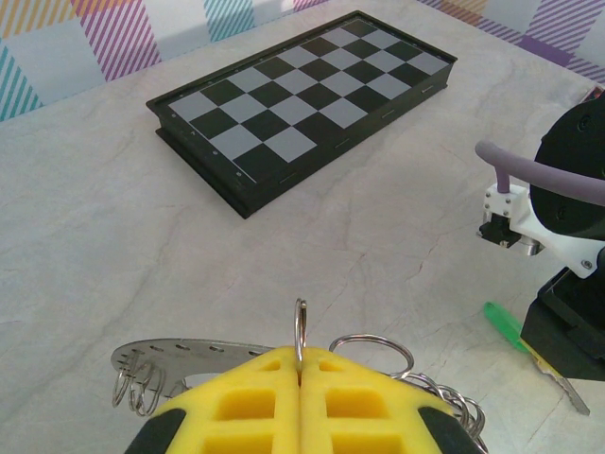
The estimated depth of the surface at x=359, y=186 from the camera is 40cm.
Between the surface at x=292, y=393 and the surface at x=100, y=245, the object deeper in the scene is the surface at x=100, y=245.
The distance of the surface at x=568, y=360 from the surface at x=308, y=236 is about 22cm.
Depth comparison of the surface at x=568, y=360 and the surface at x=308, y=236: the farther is the surface at x=308, y=236.
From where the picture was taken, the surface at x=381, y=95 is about 44cm away.
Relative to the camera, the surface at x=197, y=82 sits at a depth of 44cm.
